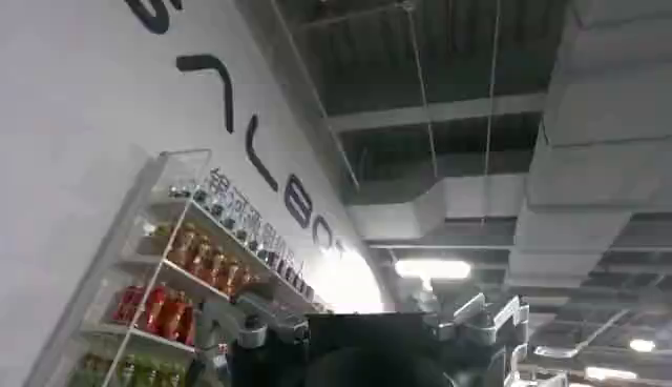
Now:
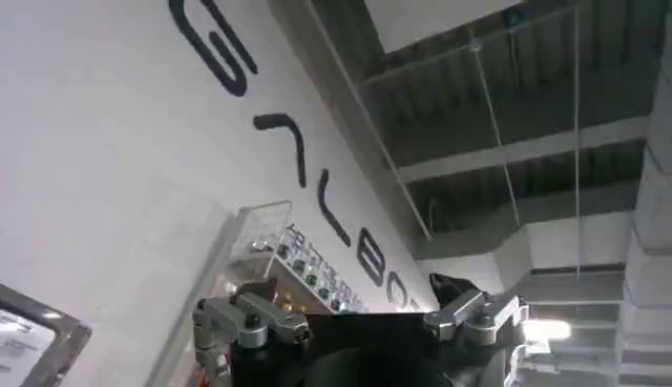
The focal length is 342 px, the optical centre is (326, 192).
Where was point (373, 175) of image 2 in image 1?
[304, 123]
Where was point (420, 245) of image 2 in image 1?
[348, 192]
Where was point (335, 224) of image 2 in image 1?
[262, 170]
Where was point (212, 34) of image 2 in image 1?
out of view
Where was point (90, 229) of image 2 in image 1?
out of view
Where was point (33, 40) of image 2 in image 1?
out of view
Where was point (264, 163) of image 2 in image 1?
[184, 97]
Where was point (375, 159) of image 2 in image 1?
[307, 107]
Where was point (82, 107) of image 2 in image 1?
out of view
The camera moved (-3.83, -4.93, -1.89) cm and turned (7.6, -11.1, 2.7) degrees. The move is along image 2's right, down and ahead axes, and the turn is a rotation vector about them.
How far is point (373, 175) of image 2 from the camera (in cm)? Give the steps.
Match in image 1: (304, 123)
Lens distortion: small
Corrected for the turn = (304, 123) rotated by (-7.6, 11.1, -2.7) degrees = (368, 169)
Shift in y = 169 − 175 = -6 px, too small to triangulate
Depth ≈ 284.5 cm
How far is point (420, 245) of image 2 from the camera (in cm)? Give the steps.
Match in image 1: (348, 192)
Lens distortion: small
Corrected for the turn = (348, 192) rotated by (-7.6, 11.1, -2.7) degrees = (418, 236)
Shift in y = 236 − 245 = -9 px, too small to triangulate
Depth ≈ 336.1 cm
